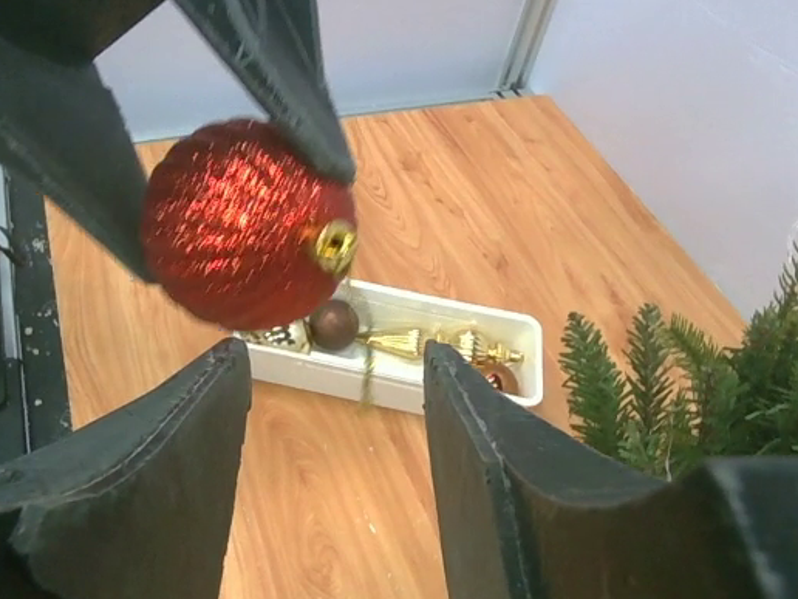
[request] If the dark brown ball located at (334, 321) and the red glitter bauble located at (248, 223) were towed in a line straight toward the camera, would the red glitter bauble located at (248, 223) be in front?
[reply] Yes.
[request] Suppose the lens is sharp at the distance of the red glitter bauble located at (248, 223). Is the dark brown ball located at (334, 321) blurry from being behind the focus or in front of the focus?
[reply] Behind the focus.
